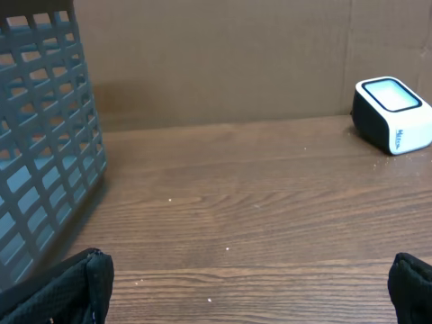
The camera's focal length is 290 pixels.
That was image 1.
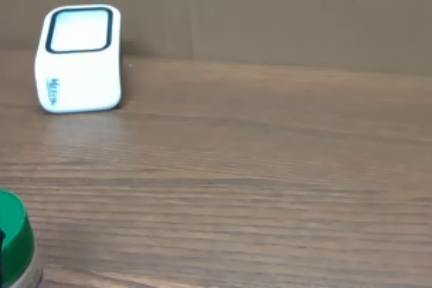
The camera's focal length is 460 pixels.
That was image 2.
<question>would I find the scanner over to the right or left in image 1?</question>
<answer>Right.</answer>
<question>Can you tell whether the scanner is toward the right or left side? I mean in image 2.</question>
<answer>Left.</answer>
